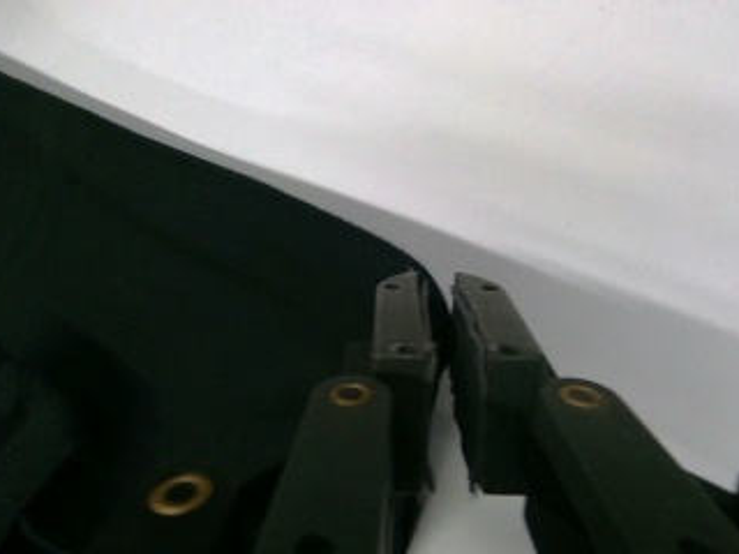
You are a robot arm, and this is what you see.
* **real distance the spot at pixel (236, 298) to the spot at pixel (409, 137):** 8 cm.
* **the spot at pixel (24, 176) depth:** 22 cm.
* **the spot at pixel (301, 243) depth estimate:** 17 cm.
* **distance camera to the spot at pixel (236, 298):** 18 cm.
